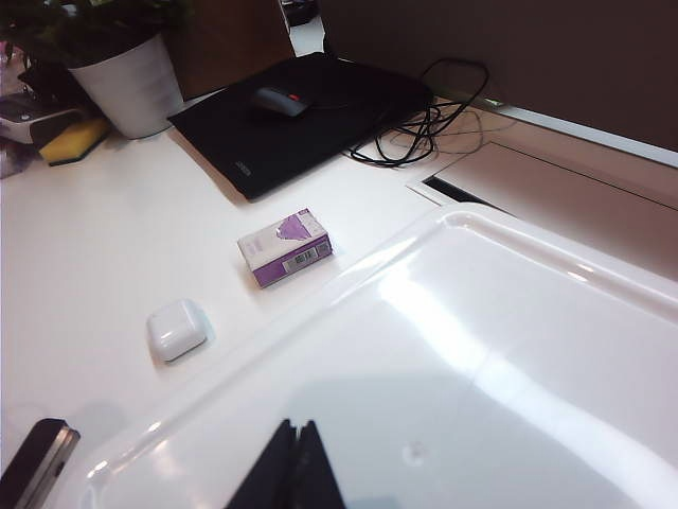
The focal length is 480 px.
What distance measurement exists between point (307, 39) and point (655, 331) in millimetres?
902

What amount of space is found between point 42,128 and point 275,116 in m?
0.483

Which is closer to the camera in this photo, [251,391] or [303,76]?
[251,391]

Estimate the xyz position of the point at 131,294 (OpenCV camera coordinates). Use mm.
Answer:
(-212, 41, 481)

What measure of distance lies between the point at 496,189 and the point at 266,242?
219mm

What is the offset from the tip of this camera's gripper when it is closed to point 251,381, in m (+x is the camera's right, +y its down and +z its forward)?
(-0.056, 0.051, 0.237)

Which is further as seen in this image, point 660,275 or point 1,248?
point 1,248

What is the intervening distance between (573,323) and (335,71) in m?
0.571

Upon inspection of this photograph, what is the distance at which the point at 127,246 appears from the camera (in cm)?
55.6

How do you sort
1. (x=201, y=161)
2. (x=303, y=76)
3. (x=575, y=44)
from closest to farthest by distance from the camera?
1. (x=575, y=44)
2. (x=201, y=161)
3. (x=303, y=76)

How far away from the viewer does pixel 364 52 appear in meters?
0.716

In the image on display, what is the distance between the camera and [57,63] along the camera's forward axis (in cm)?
83.4

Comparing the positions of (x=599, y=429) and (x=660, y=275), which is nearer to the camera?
(x=599, y=429)

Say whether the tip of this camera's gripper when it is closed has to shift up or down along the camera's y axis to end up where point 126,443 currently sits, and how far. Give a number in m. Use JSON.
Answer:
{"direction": "down", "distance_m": 0.095}

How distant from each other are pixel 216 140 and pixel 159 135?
201 mm

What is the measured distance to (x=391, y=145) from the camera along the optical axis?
0.570 metres

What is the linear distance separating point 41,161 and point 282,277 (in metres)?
0.675

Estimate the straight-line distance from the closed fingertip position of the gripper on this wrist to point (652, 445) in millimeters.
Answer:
226

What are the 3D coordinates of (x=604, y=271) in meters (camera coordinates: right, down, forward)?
(0.182, 0.013, 0.340)

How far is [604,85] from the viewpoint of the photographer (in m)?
0.403

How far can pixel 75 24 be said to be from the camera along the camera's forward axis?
0.710m

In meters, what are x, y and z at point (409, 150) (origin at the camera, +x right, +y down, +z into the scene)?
(0.073, -0.117, 0.547)

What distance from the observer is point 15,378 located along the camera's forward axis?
0.430m

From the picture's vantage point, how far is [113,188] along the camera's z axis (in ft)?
2.274

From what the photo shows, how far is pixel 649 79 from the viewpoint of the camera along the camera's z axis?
1.199 ft

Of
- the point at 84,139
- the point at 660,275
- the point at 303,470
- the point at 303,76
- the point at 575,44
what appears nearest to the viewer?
the point at 303,470

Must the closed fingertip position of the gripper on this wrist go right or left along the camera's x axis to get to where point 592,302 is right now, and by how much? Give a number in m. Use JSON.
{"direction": "right", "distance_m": 0.173}
